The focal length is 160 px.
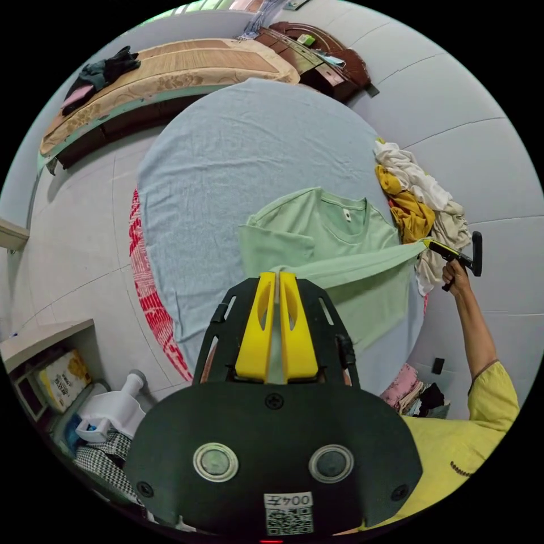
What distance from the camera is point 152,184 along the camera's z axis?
0.671 feet

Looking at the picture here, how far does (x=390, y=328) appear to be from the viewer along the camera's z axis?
477 mm

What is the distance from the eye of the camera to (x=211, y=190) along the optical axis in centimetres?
25.1

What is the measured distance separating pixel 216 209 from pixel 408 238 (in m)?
0.681

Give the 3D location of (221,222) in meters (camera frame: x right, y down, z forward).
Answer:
(-0.093, -0.095, 0.260)

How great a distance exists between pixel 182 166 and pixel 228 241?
177 millimetres

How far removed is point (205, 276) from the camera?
0.248m

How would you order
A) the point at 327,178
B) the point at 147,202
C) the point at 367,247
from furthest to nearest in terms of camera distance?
the point at 367,247, the point at 327,178, the point at 147,202

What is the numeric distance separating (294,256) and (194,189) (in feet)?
0.748

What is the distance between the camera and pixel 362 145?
467 mm

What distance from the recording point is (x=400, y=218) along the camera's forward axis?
483 mm

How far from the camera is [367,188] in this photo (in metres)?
0.439

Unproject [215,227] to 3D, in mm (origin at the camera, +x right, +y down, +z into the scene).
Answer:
(-102, -86, 256)

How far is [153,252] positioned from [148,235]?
0.101ft

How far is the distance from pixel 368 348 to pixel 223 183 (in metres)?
0.581

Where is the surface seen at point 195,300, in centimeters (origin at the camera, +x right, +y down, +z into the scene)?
(-12.9, 3.7, 23.9)

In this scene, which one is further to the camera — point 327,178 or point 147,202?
point 327,178

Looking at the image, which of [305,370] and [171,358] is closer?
[305,370]

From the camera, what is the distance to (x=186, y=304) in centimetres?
23.3

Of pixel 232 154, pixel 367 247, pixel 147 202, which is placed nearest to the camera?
pixel 147 202

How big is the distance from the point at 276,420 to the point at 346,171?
0.562m

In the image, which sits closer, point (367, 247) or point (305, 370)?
point (305, 370)

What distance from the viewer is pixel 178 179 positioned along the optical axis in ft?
0.738
